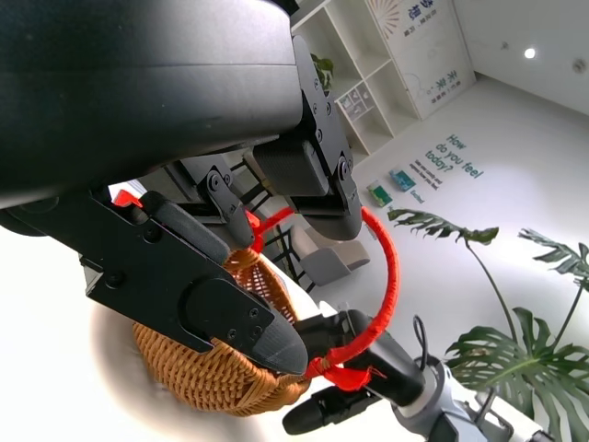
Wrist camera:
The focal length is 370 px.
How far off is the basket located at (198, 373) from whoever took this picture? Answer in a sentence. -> In this image, the depth of the basket located at (198, 373) is roughly 26 cm.
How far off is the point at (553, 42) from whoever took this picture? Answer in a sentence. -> In this image, the depth of the point at (553, 42) is roughly 273 cm.
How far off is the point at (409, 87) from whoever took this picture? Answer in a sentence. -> In this image, the depth of the point at (409, 87) is roughly 383 cm.
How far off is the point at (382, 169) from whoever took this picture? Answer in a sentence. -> In this image, the depth of the point at (382, 169) is roughly 392 cm.
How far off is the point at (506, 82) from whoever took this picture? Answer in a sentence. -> In this image, the depth of the point at (506, 82) is roughly 352 cm.
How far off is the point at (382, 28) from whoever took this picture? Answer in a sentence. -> In this image, the depth of the point at (382, 28) is roughly 341 cm.
